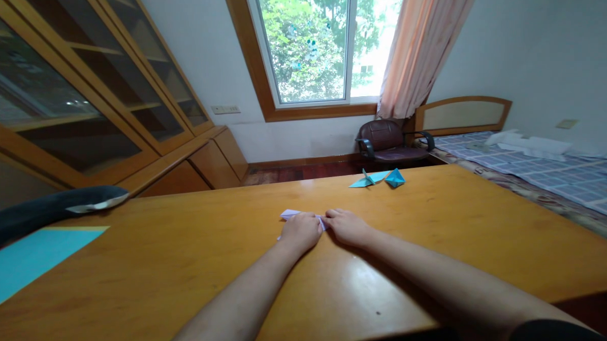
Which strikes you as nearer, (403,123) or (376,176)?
(376,176)

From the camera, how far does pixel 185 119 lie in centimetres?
126.8

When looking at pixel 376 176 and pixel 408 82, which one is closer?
pixel 376 176

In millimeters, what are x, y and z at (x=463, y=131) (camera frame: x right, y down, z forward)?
(1875, -604, 1690)

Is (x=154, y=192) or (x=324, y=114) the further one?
(x=324, y=114)

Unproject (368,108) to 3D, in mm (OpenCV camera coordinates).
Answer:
(656, -840, 1543)

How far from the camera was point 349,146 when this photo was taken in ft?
6.32

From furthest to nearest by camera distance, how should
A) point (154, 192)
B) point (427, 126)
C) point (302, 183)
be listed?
point (427, 126) > point (154, 192) > point (302, 183)

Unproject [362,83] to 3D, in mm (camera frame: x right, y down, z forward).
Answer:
(2987, -5886, 7768)

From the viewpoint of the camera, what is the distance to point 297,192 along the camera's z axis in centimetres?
58.7

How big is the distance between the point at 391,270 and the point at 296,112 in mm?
1715

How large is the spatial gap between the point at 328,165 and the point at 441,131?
4.654 feet

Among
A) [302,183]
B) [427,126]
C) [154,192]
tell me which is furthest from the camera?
[427,126]

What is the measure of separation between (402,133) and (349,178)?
1457 millimetres

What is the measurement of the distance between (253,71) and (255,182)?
4.468ft

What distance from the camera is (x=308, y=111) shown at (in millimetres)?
1607

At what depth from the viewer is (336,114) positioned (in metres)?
1.64

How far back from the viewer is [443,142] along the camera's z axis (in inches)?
58.61

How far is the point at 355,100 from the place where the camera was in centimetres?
153.3

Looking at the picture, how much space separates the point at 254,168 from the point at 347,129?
130.3cm

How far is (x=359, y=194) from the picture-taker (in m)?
0.53

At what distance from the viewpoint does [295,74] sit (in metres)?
4.62

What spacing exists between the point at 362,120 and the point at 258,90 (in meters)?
1.09
